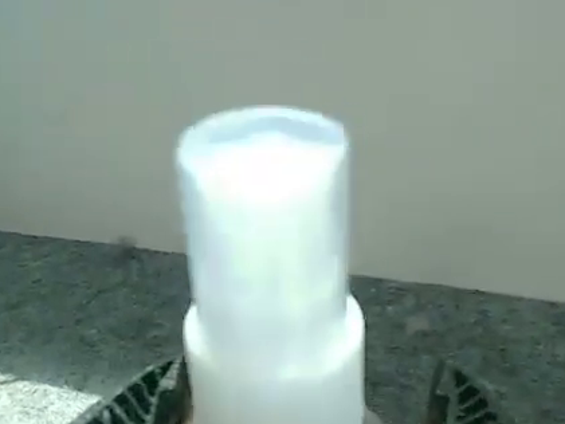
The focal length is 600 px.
Please tell me the depth of the surface at 482,204 as seen from the camera. Roughly is fine.
Answer: roughly 258 mm
Estimate how far from the lens the surface at 144,18 is. Roughly is fine.
Answer: roughly 265 mm
Estimate how far from the lens the surface at 113,160 is. Roughly is fine.
Answer: roughly 305 mm
The surface at 2,63 is how far from the camera? Roughly is fine.
Answer: roughly 299 mm
More than 500 mm between the camera and the surface at 160,30? Write 1 for yes and 0 for no.
Answer: 0
Where along the depth axis is the surface at 302,102, counting from the camera? Roughly is fine.
Answer: roughly 261 mm
So how far is the surface at 302,102 from the surface at 2,63? Roughly is fine.
Answer: roughly 154 mm
